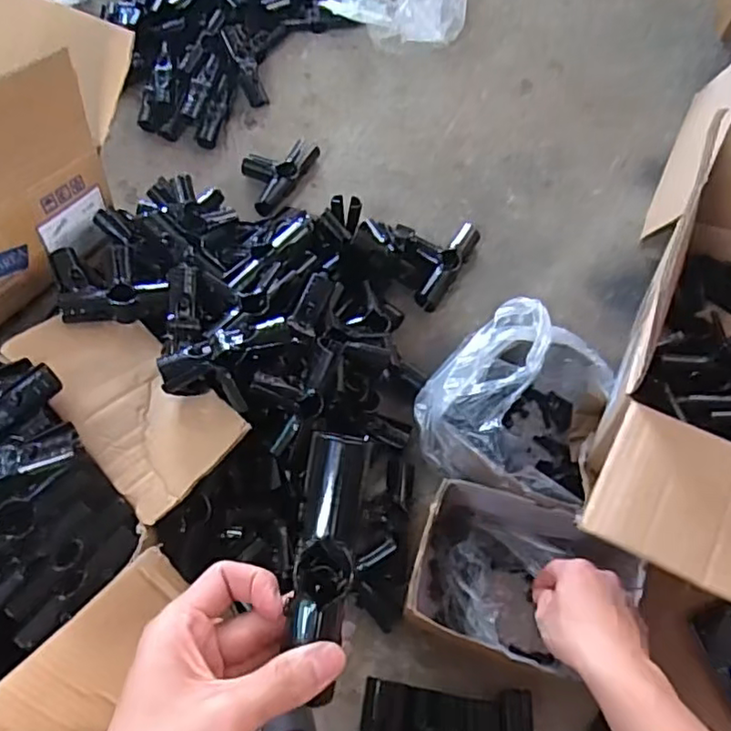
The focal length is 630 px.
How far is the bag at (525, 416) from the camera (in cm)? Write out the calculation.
Edge pixels: (538, 299), (488, 486)
Actual span ≈ 21.9 cm
Apparent span = sqrt((538 - 488)^2 + (486 - 299)^2) = 194 px
Distance = focal length * actual span / apparent span = 630 * 21.9 / 194 = 71.1 cm
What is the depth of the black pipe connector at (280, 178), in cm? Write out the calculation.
Edge pixels: (243, 175), (318, 146)
Actual span ≈ 11.9 cm
Apparent span = sqrt((318 - 243)^2 + (175 - 146)^2) = 80 px
Distance = focal length * actual span / apparent span = 630 * 11.9 / 80 = 93.7 cm
